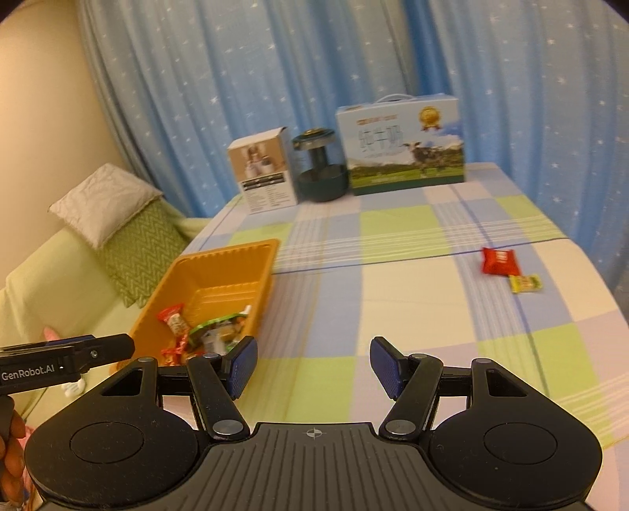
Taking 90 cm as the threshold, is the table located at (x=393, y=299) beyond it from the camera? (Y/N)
N
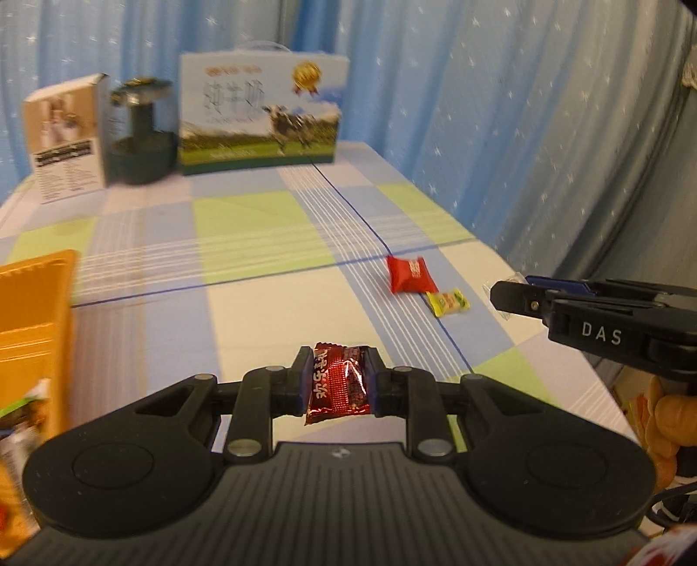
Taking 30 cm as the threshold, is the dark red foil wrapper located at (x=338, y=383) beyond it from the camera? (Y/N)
N
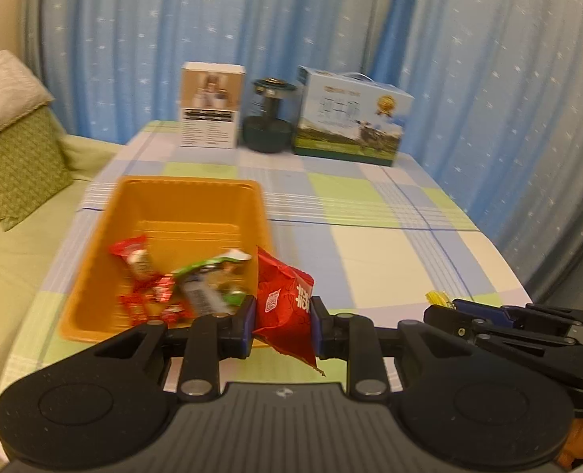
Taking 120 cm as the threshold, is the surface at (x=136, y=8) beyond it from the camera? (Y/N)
N
